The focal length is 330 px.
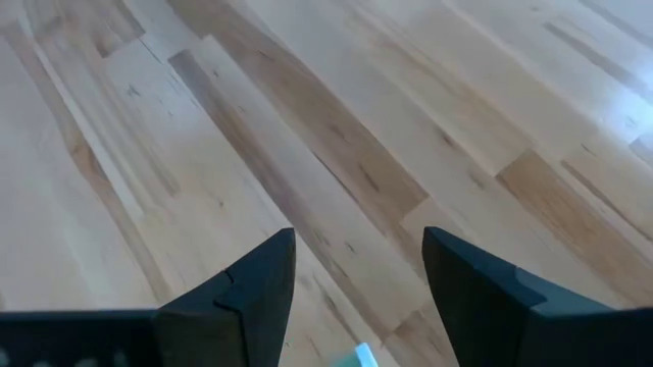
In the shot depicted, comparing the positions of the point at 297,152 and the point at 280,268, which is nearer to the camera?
the point at 280,268

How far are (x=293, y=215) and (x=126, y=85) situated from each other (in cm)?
18.5

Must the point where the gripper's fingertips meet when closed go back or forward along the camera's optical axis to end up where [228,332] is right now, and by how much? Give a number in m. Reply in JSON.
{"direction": "back", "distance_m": 0.055}

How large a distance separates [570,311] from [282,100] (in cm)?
24.0

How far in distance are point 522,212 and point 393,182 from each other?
0.296 feet

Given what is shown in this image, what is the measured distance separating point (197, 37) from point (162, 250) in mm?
186

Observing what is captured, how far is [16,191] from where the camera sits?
24.5 centimetres

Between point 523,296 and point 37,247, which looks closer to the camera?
point 523,296

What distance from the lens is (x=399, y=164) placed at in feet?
0.79

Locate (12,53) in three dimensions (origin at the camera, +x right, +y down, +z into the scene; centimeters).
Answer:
(-28.4, -11.7, 29.1)

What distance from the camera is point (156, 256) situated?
0.736 feet

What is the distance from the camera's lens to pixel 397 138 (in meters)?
0.25

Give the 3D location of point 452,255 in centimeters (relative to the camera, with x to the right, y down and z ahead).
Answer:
(3.0, 1.8, 8.4)

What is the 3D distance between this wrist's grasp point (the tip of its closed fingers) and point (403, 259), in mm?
118

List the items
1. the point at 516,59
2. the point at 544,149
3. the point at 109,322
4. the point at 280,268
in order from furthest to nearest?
the point at 516,59
the point at 544,149
the point at 280,268
the point at 109,322

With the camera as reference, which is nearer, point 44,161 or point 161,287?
point 161,287

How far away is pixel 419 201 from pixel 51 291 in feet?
0.84

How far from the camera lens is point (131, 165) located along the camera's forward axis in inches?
9.80

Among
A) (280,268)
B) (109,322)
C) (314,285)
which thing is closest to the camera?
(109,322)

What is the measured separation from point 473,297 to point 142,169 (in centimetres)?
24.9

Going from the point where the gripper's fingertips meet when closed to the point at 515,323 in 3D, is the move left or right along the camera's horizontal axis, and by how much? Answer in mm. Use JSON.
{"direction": "right", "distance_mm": 23}

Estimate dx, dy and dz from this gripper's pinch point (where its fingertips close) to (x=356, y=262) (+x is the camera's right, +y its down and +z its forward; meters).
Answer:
(0.005, 0.033, 0.109)

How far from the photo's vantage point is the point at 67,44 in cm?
29.3

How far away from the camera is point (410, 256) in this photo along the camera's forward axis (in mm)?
218

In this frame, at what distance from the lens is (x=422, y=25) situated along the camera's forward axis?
284 mm

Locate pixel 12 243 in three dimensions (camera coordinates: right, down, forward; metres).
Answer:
(-0.226, 0.041, 0.231)

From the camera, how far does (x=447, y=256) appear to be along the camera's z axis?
0.09 meters
